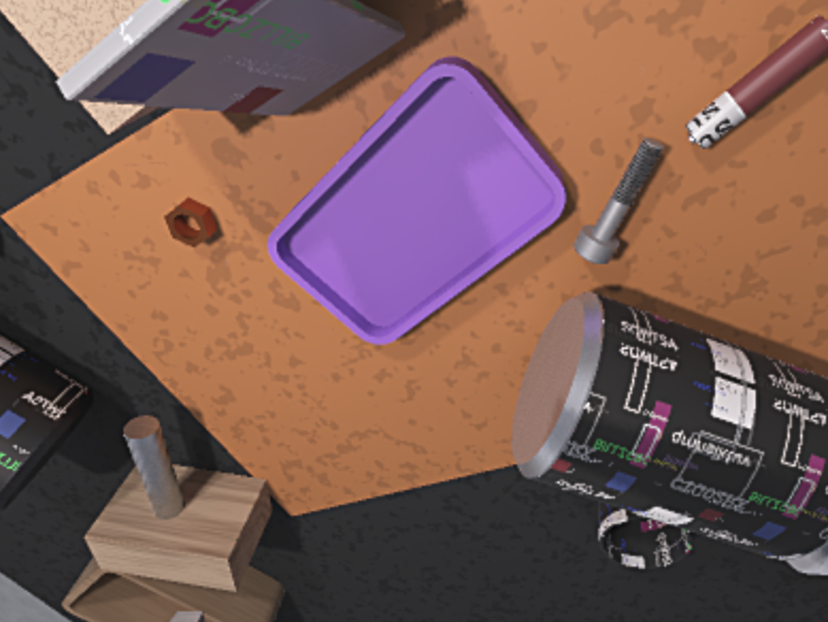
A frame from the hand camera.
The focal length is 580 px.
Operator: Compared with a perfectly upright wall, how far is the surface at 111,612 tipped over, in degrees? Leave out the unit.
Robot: 1
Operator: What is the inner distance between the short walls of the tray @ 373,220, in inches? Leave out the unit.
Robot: 3.9
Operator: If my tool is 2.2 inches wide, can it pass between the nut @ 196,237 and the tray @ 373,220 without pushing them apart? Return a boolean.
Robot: False
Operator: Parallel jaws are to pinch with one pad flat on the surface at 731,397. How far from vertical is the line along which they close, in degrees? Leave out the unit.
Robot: 61
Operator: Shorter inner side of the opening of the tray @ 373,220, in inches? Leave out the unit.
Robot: 2.3
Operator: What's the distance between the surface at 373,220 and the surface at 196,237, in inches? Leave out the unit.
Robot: 2.9
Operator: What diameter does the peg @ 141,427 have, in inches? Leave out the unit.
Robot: 0.6
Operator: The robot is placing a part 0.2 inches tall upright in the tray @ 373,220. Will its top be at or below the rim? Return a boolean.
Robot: True
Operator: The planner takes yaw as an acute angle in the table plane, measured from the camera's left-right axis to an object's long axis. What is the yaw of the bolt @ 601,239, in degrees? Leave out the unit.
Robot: 73
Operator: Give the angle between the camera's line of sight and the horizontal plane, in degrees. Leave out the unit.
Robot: 55
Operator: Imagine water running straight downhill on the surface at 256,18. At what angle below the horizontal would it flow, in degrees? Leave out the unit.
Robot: 70
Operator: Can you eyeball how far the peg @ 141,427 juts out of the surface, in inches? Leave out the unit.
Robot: 2.5
